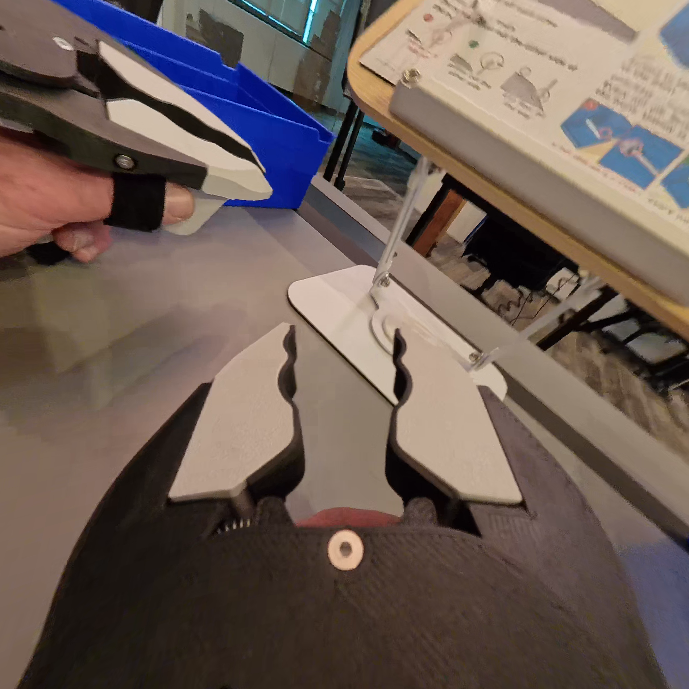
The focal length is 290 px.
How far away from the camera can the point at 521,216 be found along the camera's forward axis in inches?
6.92

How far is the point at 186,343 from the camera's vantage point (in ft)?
0.643

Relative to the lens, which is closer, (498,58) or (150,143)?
(150,143)

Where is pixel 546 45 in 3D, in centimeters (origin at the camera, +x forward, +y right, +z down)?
(19.3, 13.3, -19.7)

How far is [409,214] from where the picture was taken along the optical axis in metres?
0.264

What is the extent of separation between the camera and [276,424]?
3.07 inches

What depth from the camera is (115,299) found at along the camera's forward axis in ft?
0.643

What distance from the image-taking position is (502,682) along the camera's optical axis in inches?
1.48

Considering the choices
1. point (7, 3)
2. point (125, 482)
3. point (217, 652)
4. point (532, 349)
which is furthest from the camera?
point (532, 349)

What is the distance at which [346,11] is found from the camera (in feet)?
15.916

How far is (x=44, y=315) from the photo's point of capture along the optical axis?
0.169m

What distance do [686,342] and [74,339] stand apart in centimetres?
427.0

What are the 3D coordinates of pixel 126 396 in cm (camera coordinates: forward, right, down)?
(15.8, -11.8, 2.8)

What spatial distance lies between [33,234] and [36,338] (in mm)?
55

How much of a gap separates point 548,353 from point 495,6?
2877 mm

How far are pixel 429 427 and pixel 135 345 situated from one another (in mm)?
184

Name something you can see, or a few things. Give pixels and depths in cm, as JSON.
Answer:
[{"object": "tilted instruction board", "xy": [524, 92], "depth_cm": 18.8}]

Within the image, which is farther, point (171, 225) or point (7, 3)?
point (171, 225)
